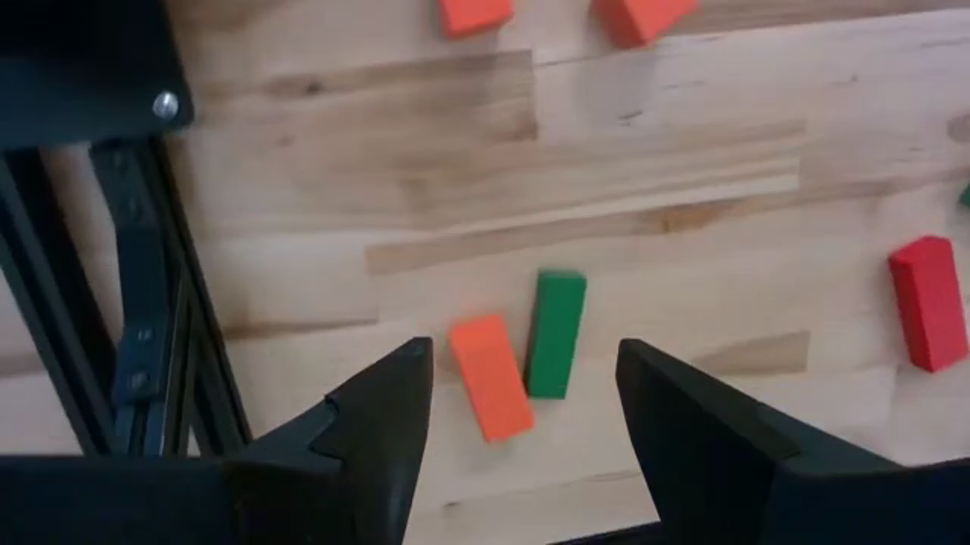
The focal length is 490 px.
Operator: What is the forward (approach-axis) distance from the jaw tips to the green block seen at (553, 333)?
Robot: Estimated 15.4cm.
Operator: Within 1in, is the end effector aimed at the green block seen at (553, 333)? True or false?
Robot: false
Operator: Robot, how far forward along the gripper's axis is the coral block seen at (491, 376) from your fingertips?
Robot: About 13.3cm.
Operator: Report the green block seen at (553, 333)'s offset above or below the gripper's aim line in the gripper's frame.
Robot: Move the gripper 7.0cm down.
